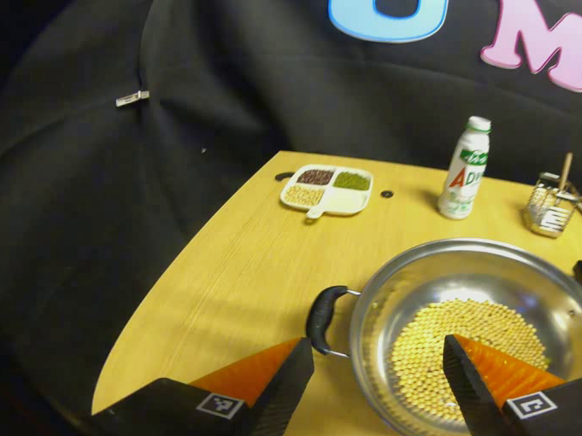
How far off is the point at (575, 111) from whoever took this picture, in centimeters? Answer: 39.2 centimeters
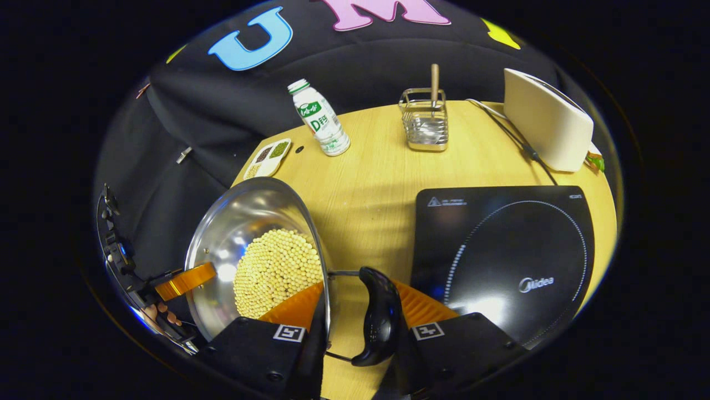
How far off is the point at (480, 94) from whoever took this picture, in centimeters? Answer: 39.6 centimeters
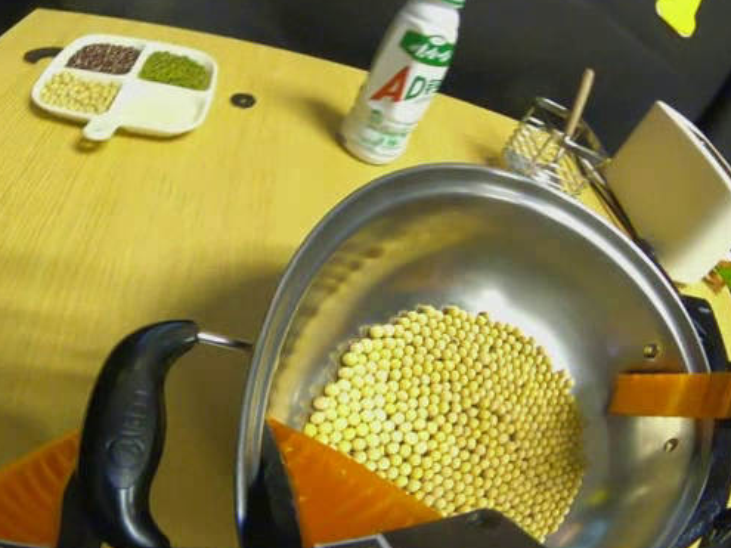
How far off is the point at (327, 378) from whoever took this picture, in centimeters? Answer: 20.6 centimeters
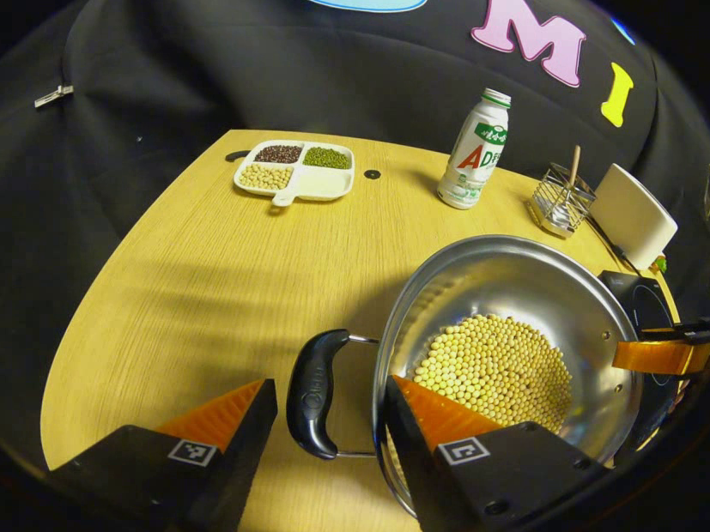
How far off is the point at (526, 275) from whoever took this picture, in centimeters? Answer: 22.5 centimeters
